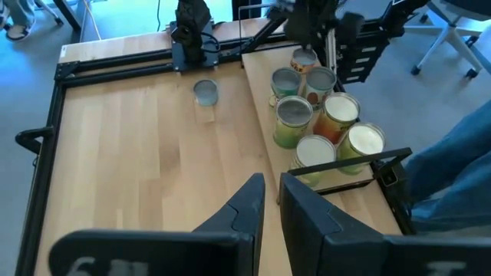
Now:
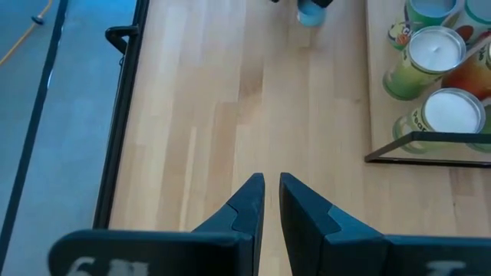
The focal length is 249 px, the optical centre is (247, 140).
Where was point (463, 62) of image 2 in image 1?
[317, 116]
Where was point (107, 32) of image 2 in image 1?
[17, 137]
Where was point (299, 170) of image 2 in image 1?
hidden
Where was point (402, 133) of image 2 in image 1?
hidden
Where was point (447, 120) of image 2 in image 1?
[314, 157]
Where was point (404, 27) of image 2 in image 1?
[275, 98]
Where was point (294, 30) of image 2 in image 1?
[199, 110]
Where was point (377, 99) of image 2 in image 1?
[271, 152]
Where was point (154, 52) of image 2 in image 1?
[72, 147]
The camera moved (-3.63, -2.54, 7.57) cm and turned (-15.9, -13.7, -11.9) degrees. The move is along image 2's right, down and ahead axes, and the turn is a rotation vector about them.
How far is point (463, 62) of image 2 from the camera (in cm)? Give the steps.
In image 1: (317, 116)
Lens distortion: small
Without the rotation = (317, 116) rotated by (15.9, 13.7, 11.9) degrees = (407, 61)
Disparity in x = 407 - 463 = -56 px
Pixels from centre = 407 - 247 = 160 px
Depth = (focal length * move right - pixels from centre * move ahead) / disparity = (249 * (-3.63) - 160 * 7.57) / (-56) = (-903.87 - 1211.2) / (-56) = -2115.07 / (-56) = 37.8 cm
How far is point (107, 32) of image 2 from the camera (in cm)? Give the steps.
In image 1: (17, 137)
Lens distortion: small
Without the rotation = (17, 137) rotated by (15.9, 13.7, 11.9) degrees = (110, 35)
Disparity in x = 110 - 107 = 3 px, too small to triangulate
Depth ~ 54.9 cm
